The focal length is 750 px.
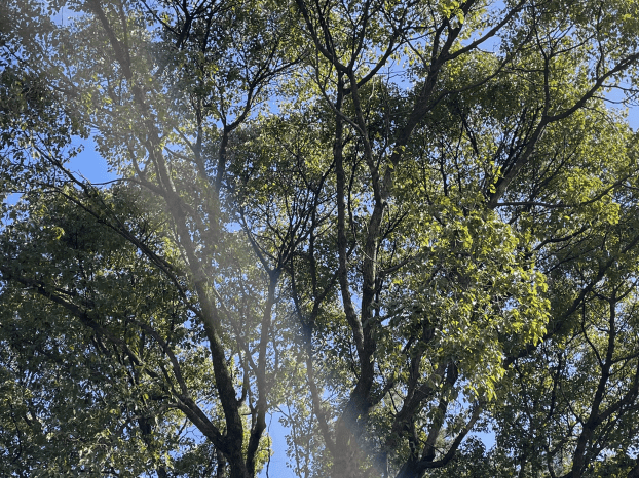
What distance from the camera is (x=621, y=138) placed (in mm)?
10264

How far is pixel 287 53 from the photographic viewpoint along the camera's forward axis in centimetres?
1031

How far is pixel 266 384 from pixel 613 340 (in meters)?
5.74

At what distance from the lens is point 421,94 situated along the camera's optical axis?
8.97m

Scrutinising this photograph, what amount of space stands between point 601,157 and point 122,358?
277 inches

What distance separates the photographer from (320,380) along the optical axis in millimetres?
11787

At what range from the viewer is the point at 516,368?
36.6 ft

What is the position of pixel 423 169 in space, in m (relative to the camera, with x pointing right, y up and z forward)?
(1.46, 0.96, 10.45)

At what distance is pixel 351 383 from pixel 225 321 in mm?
2540

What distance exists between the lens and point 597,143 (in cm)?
1022

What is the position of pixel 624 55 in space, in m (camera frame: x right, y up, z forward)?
(3.79, 2.27, 9.20)

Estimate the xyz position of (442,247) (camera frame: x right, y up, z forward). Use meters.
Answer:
(1.25, -0.09, 7.55)

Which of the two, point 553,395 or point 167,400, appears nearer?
point 167,400

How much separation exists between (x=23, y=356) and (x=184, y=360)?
2.66 meters

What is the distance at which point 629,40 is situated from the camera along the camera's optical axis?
9030mm

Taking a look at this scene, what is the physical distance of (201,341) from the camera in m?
11.4

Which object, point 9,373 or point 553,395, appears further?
point 553,395

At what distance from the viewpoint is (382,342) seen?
946 centimetres

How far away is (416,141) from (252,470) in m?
4.92

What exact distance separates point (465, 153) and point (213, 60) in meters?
3.82
